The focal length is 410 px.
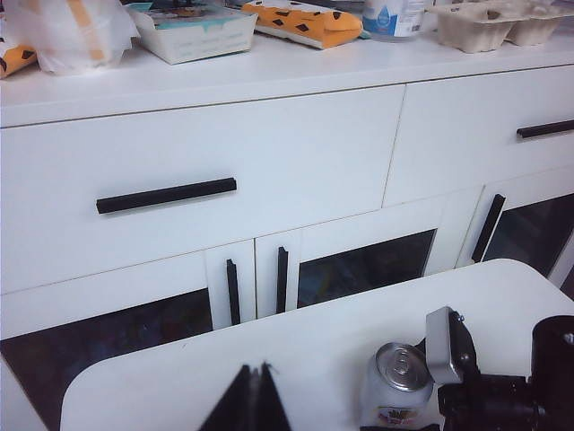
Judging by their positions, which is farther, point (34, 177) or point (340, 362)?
point (340, 362)

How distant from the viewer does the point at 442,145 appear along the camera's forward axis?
0.592m

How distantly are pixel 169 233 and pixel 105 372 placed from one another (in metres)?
0.195

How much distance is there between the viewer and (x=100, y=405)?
1.566 ft

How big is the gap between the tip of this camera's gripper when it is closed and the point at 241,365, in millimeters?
462

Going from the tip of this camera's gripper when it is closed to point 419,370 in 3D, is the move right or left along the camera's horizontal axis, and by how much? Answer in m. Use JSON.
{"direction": "right", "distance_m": 0.130}

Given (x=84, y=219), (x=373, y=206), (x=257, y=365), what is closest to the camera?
(x=84, y=219)

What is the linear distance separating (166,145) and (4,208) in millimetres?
168

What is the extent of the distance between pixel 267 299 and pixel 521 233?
549 mm

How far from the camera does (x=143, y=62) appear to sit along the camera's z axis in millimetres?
471

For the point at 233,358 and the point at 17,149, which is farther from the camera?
the point at 233,358

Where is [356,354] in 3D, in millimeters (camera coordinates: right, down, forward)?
(83, 184, 545)

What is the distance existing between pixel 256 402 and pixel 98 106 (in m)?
0.380

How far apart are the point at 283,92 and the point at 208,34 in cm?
11.3

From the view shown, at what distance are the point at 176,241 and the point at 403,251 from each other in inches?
15.38

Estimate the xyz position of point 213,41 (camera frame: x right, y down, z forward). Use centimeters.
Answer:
(-9.4, -20.3, 47.6)

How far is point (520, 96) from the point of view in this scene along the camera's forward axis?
597mm

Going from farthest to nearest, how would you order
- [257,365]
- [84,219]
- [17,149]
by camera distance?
1. [257,365]
2. [84,219]
3. [17,149]

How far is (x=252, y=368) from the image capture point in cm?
52.3

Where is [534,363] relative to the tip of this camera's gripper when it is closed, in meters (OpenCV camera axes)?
(0.220, 0.091, 0.266)

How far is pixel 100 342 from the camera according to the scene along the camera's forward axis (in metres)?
0.559

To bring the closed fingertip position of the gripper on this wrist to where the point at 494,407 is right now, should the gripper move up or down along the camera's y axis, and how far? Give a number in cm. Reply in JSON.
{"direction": "down", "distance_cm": 13.3}

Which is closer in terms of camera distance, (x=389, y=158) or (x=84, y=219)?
(x=84, y=219)

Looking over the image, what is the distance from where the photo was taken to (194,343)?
0.551 m

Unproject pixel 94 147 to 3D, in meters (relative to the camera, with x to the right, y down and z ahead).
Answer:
(-0.198, -0.068, 0.405)

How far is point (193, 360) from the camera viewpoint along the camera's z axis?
0.530 metres

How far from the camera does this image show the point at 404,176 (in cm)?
59.8
